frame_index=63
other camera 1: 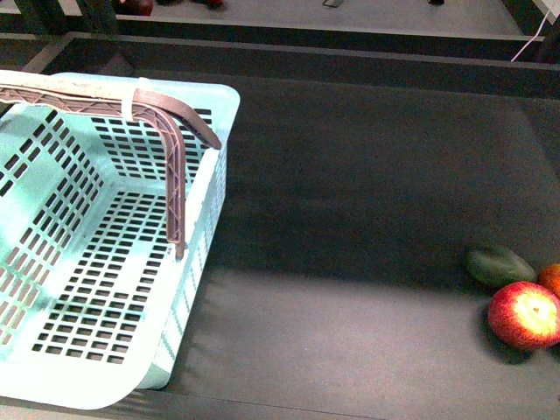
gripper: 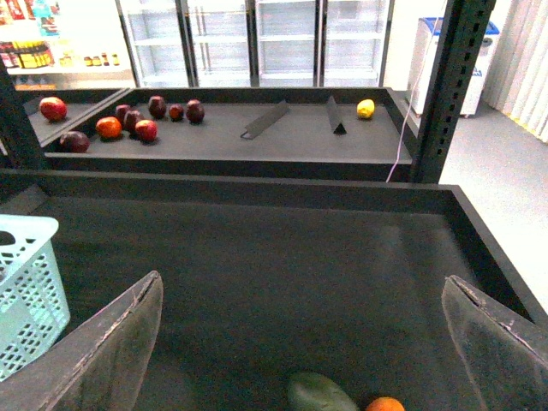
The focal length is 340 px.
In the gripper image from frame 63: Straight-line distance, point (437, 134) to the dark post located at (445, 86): 10.8 centimeters.
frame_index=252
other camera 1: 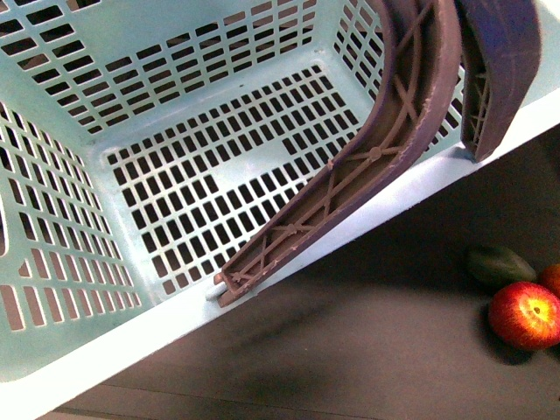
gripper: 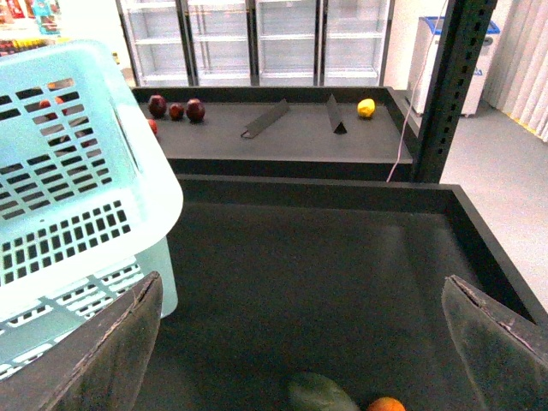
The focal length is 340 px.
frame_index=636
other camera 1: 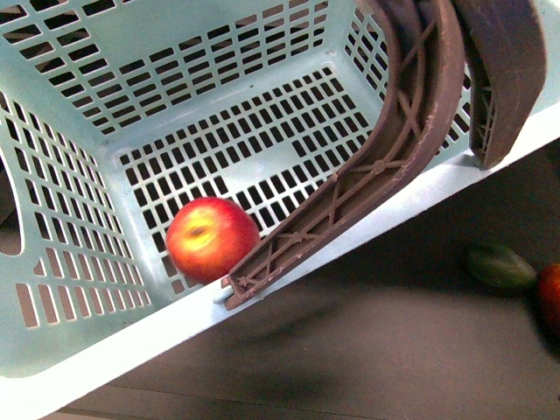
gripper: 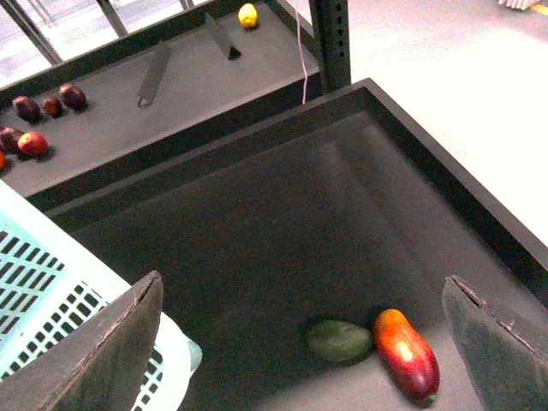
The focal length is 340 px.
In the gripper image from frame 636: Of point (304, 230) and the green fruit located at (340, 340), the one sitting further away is point (304, 230).
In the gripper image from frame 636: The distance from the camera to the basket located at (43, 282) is 41.2 centimeters.
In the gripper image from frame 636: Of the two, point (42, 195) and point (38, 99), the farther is point (38, 99).
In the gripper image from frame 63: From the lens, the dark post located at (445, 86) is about 69.3 centimeters away.
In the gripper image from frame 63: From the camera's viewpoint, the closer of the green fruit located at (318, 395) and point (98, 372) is point (98, 372).
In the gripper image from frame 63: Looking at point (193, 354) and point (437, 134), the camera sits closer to point (193, 354).
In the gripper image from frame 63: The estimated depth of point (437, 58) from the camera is 69.9 centimeters.
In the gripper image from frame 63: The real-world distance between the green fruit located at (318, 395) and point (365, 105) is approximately 117.6 centimeters.
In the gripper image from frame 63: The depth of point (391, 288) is 64.4 centimeters.
